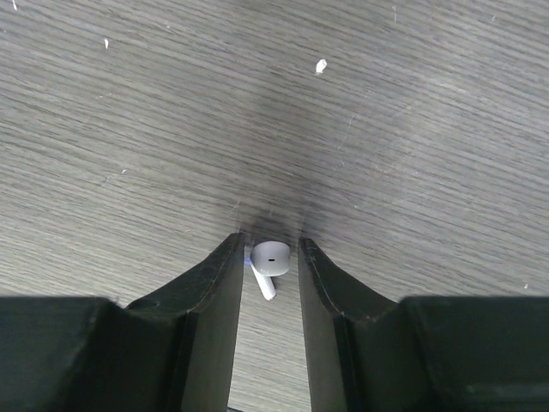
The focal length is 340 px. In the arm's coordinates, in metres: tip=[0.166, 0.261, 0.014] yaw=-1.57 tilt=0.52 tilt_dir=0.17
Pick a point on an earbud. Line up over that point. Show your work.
Earbud: pixel (268, 258)
Spot straight below the gripper: (269, 246)
Offset right in the picture ~ 0.000 m
Offset up in the picture ~ -0.004 m
Picture right, in the arm's axes = (cos(yaw), sin(yaw)) = (cos(-1.57), sin(-1.57)) = (0.001, -1.000)
Picture up, in the arm's axes = (-sin(yaw), cos(yaw)) = (1.000, 0.001)
Move = offset right * picture right + offset up * picture up = 0.000 * (0.001, -1.000) + (-0.004) * (1.000, 0.001) = (-0.004, 0.000) m
Goal = tip + move = (0.166, 0.261) + (-0.004, 0.000) = (0.162, 0.261) m
Length of the move = sqrt((-0.004)**2 + 0.000**2) = 0.004 m
Lined up before the move (within 0.02 m)? 0.004 < 0.02, so yes
